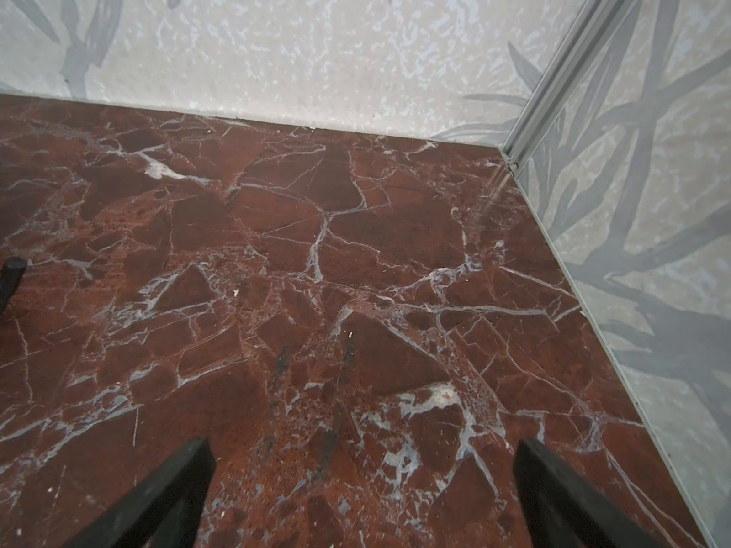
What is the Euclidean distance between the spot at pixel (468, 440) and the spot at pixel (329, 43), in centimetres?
42.2 cm
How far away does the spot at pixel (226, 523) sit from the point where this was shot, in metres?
0.180 m
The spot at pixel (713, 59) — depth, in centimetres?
28.4 cm
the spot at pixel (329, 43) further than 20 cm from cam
Yes
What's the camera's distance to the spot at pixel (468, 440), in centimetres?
23.2 cm
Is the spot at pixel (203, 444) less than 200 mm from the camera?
Yes
